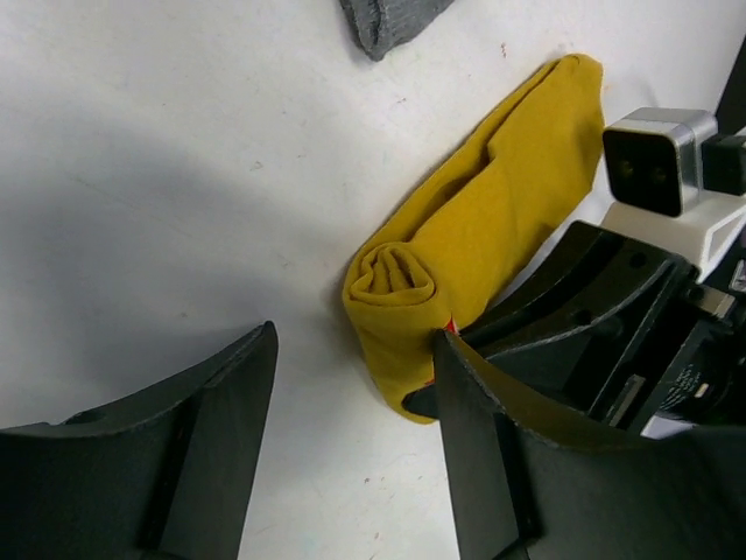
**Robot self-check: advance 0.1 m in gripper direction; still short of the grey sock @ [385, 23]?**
No

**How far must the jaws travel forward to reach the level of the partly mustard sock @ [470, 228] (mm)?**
57

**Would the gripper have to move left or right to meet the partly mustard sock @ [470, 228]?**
right

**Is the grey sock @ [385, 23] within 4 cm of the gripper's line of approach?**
No

